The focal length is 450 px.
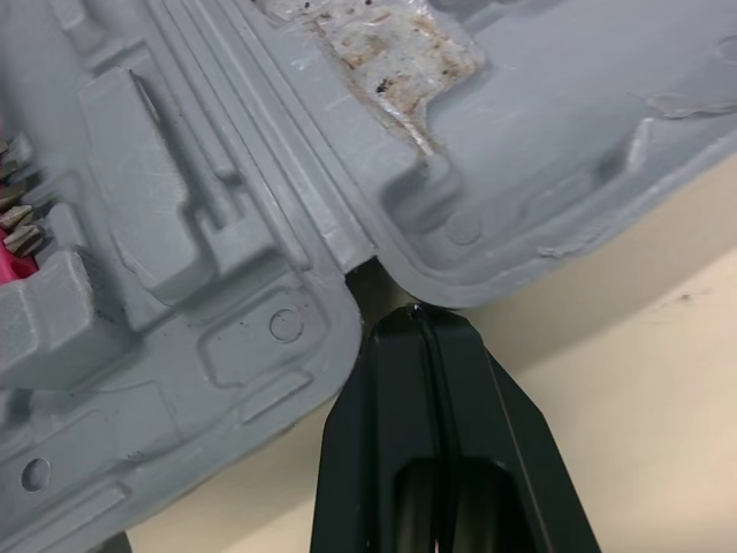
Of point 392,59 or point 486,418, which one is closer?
point 486,418

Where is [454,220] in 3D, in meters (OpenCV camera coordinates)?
(0.019, -0.013, 0.105)

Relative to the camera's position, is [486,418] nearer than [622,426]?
Yes

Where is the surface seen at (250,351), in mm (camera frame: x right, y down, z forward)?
(-28, 17, 104)

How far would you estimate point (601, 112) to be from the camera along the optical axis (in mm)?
110

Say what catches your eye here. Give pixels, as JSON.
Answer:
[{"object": "hinge notch", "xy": [365, 274]}]

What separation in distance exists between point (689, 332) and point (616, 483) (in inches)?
1.49

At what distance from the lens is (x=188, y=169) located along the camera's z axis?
4.45 inches

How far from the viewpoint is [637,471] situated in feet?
0.32

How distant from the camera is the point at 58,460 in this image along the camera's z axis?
0.344ft

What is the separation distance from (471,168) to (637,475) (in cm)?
7.8

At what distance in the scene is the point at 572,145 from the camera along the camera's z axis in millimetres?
108

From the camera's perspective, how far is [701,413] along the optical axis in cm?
9.8

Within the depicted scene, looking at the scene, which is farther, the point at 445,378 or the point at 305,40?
the point at 305,40

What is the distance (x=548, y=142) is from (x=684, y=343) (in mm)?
56

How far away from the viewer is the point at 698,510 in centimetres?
9.4

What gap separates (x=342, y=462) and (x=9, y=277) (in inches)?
3.91

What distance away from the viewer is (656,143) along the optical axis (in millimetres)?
84
